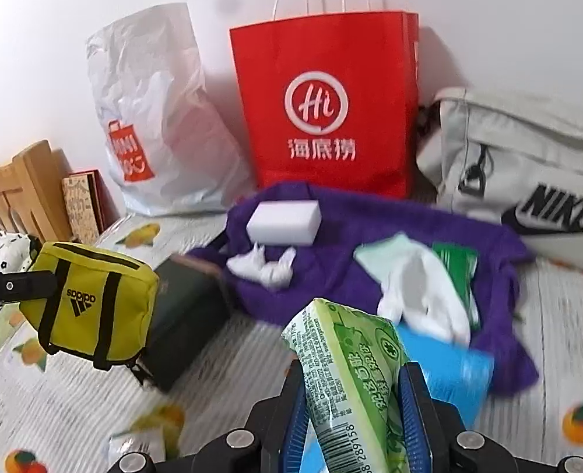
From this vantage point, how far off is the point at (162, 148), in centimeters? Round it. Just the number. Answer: 47
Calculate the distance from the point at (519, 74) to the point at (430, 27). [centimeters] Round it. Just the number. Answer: 15
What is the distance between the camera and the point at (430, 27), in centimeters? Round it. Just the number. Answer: 43
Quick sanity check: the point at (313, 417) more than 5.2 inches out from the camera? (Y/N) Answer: N.
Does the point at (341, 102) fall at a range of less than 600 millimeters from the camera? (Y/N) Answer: Y.
